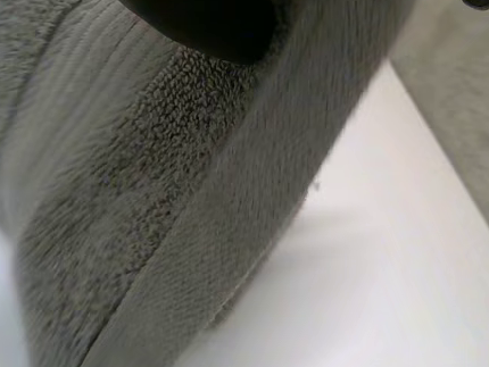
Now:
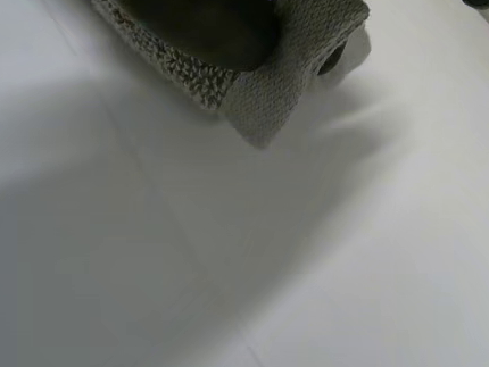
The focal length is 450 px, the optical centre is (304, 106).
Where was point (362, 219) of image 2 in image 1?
out of view
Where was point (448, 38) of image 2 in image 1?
[450, 268]
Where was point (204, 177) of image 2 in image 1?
out of view
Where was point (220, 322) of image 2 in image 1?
out of view
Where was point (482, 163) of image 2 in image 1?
out of view
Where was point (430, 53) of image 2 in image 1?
[425, 290]
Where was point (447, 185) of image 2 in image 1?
out of view
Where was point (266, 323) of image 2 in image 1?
out of view
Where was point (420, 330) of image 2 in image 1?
out of view
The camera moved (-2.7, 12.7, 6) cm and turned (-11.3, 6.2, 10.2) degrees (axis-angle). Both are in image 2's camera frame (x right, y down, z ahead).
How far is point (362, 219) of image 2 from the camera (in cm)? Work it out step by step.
Same point in image 1: out of view, so can't triangulate
Depth by eye ≈ 27.8 cm
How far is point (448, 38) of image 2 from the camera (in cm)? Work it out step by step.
Same point in image 1: (450, 268)
Lens distortion: small
Without the rotation = (450, 268) rotated by (11.3, -6.2, -10.2) degrees = (410, 149)
Shift in y = 149 − 38 = 111 px
Pixels from centre = 149 − 106 = 43 px
Depth = (focal length × move down − pixels from centre × move ahead) / shift = (450 × 12.7 − 43 × 6) / 111 = (5715 − 258) / 111 = 5457 / 111 = 49.2 cm
